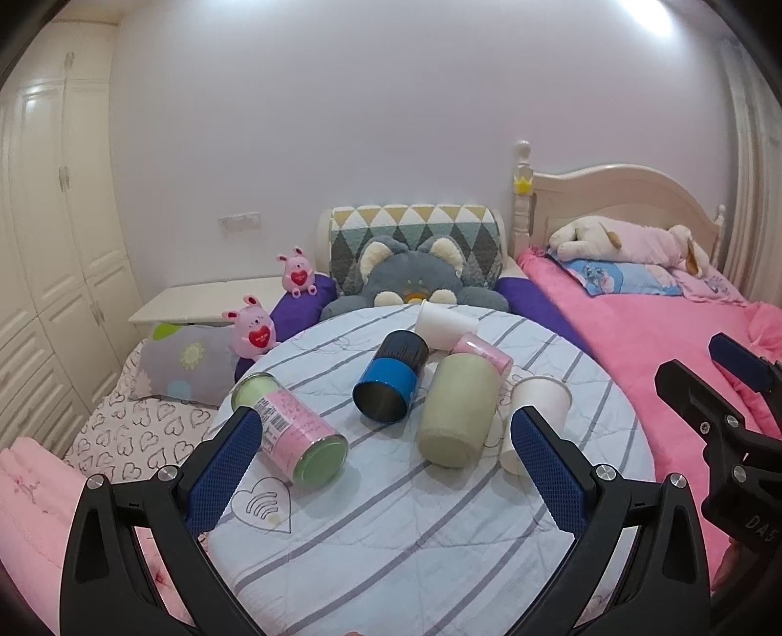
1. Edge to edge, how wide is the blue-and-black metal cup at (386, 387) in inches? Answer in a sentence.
It measures about 2.4 inches.
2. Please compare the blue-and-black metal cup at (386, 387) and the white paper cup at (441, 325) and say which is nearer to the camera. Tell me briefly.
Going with the blue-and-black metal cup.
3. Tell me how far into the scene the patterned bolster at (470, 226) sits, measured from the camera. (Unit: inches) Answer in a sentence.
The camera is 42.7 inches from the patterned bolster at (470, 226).
